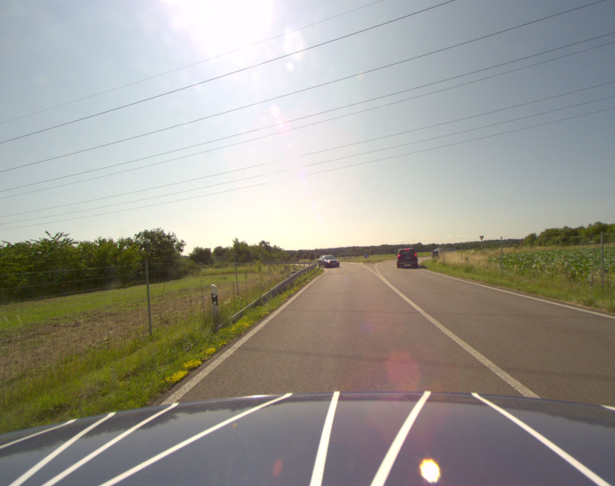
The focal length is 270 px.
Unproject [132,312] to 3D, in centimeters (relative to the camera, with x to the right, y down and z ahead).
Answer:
(-965, 395, 1616)

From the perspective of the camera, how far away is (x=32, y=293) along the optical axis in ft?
89.3

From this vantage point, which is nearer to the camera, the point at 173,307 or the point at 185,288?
the point at 173,307

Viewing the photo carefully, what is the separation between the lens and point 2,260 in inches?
1020

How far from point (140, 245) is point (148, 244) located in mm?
1168

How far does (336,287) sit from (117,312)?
1302 centimetres

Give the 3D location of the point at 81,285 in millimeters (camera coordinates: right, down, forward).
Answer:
(-23359, 4533, 31011)

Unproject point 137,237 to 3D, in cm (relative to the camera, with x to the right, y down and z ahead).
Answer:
(-2385, -70, 4183)

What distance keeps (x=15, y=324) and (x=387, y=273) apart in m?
21.1

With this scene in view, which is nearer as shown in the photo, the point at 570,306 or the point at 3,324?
the point at 570,306

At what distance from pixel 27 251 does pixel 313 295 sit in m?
31.8

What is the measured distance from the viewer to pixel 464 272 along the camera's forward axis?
15.3 m

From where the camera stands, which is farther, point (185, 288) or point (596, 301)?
point (185, 288)

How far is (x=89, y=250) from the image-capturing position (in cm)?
3245

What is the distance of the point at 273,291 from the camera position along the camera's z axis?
10.00 m

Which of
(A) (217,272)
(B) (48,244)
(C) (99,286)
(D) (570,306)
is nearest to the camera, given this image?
(D) (570,306)

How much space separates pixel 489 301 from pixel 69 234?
123ft

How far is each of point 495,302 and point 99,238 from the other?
44.4m

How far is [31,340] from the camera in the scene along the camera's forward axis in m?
11.9

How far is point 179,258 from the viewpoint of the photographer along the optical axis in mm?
48203

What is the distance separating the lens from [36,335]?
41.8 ft

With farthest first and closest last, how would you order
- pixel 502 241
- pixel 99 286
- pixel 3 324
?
pixel 99 286, pixel 3 324, pixel 502 241

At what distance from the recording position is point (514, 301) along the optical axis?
7.51 meters
